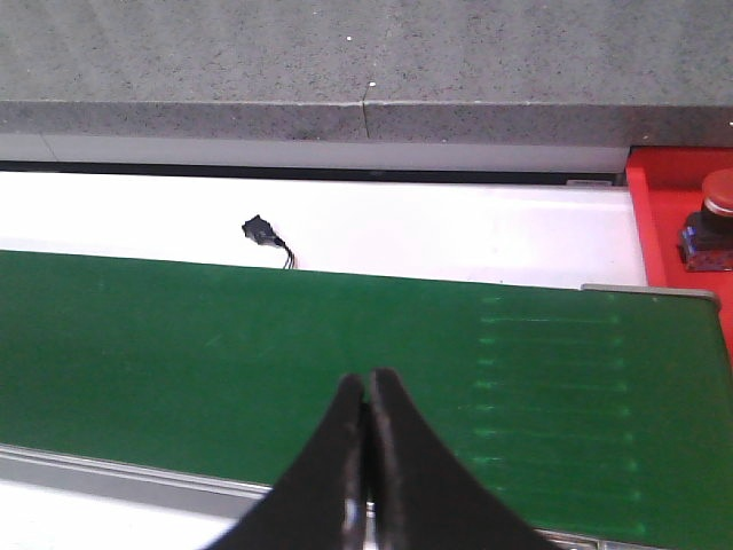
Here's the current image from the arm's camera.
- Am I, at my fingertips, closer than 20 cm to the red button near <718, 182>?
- nope
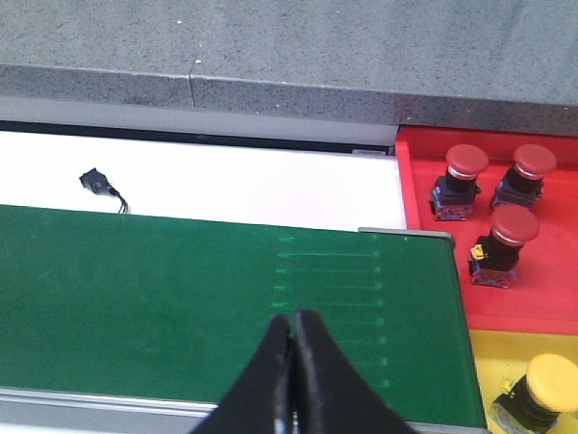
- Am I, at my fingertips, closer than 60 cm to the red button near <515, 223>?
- yep
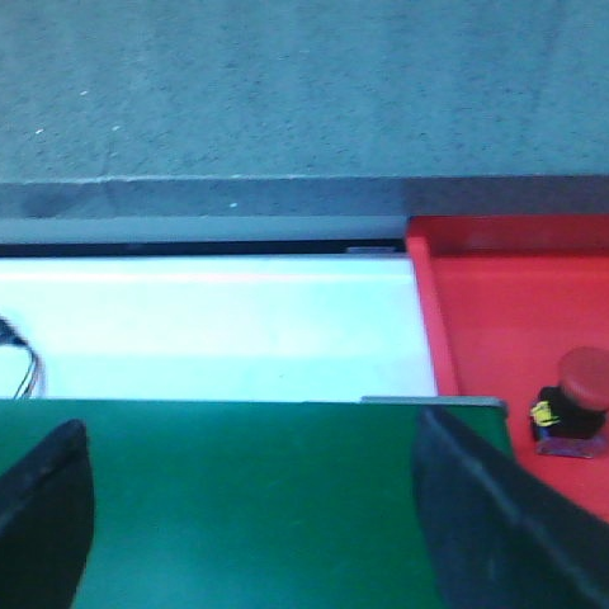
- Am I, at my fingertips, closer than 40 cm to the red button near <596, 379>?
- yep
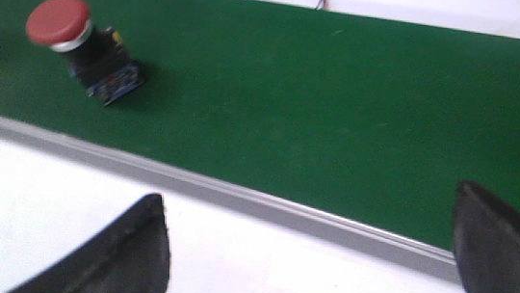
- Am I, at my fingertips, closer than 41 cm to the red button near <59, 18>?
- yep
